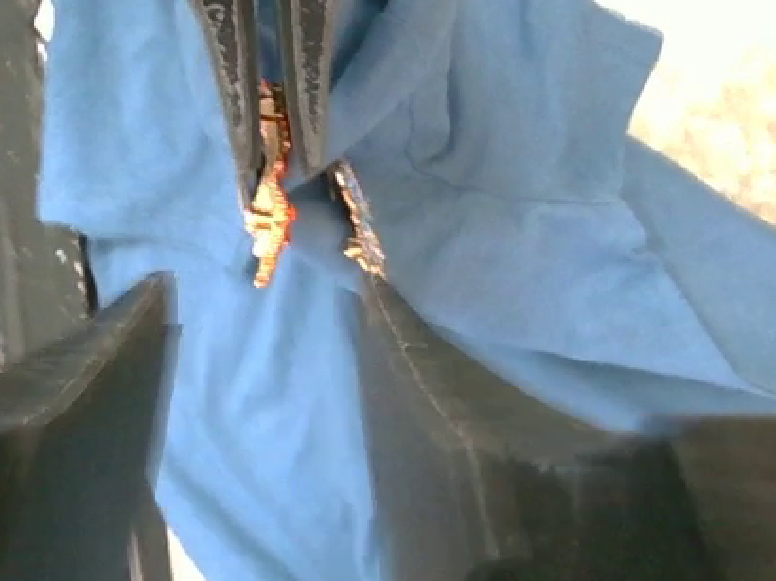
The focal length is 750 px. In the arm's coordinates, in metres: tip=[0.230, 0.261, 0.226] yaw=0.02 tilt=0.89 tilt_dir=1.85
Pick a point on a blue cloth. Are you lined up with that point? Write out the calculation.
Blue cloth: pixel (564, 252)
Going straight down, the gripper lands at: (343, 259)
Gap right in the picture ≈ 0.064 m
Gap up in the picture ≈ -0.004 m
Picture right, in the arm's axes = (cos(yaw), sin(yaw)) = (cos(0.02), sin(0.02)) = (1.000, 0.020)
Picture up, in the arm's axes = (-sin(yaw), cos(yaw)) = (-0.020, 1.000)
Move = gap right × picture right + gap up × picture up = 0.064 × (1.000, 0.020) + (-0.004) × (-0.020, 1.000) = (0.064, -0.003) m
Goal = tip + move = (0.230, 0.261) + (0.064, -0.003) = (0.294, 0.258) m
Length of the move = √(0.064² + (-0.003)²) = 0.064 m
Lined up (within 0.02 m)? 0.064 ≥ 0.02, so no
